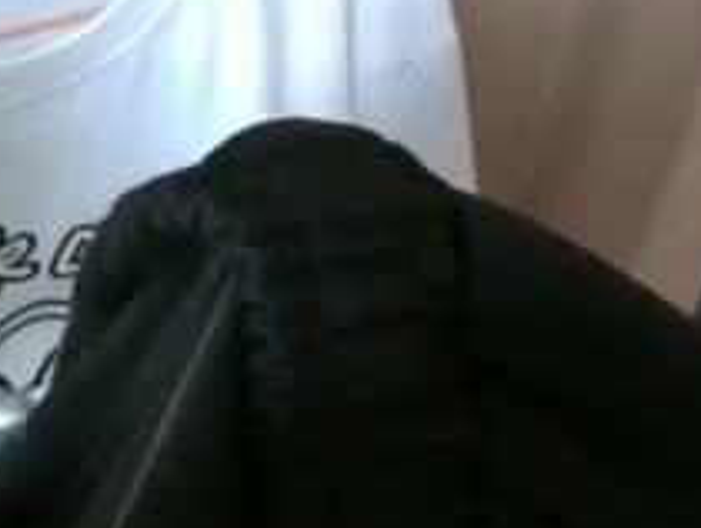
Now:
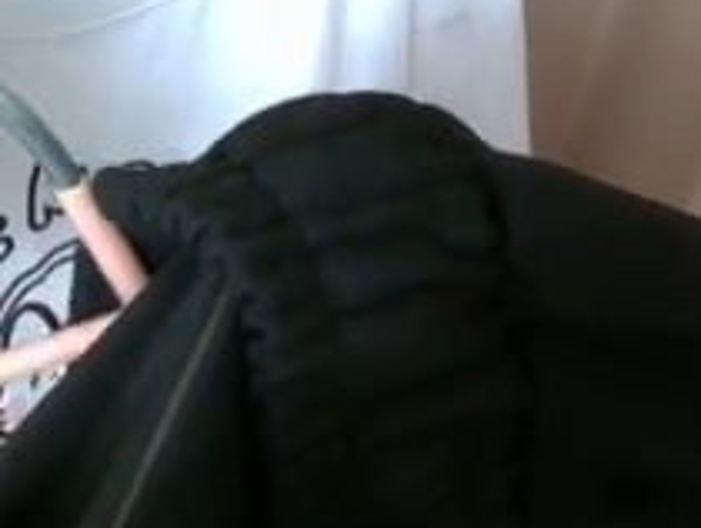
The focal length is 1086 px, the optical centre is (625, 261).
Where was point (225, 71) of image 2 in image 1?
[167, 130]
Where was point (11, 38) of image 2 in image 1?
out of view
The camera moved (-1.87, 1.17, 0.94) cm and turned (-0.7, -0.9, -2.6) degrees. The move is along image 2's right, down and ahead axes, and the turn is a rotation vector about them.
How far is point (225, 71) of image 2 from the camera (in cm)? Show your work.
Same point in image 1: (167, 130)
Lens distortion: small
Corrected for the turn = (167, 130) rotated by (0.7, 0.9, 2.6) degrees = (193, 97)
Disparity in x = 193 − 225 = -32 px
Pixels from centre = 193 − 625 = -432 px
Depth = (focal length × move right − pixels from centre × move ahead) / disparity = (1086 × (-1.87) − (-432) × 0.94) / (-32) = (-2030.82 − (-406.08)) / (-32) = -1624.74 / (-32) = 50.8 cm
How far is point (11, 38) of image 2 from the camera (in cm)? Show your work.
Same point in image 1: out of view, so can't triangulate
Depth by eye ≈ 44.6 cm
